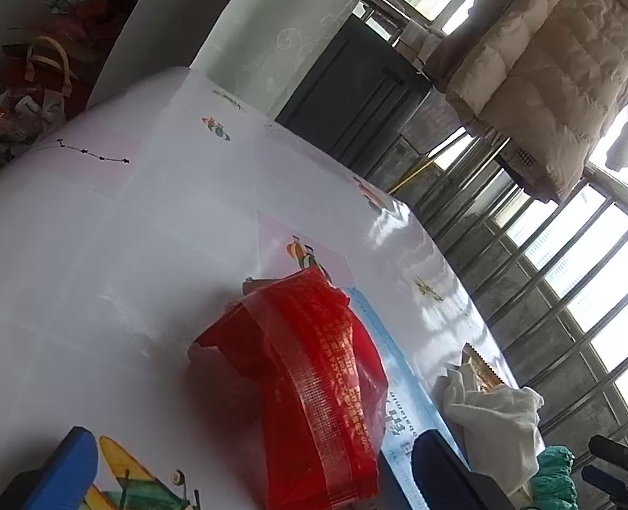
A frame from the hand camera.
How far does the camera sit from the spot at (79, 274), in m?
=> 0.146 metres.
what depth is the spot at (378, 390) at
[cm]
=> 15.2 centimetres.
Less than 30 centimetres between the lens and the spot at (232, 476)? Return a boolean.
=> True
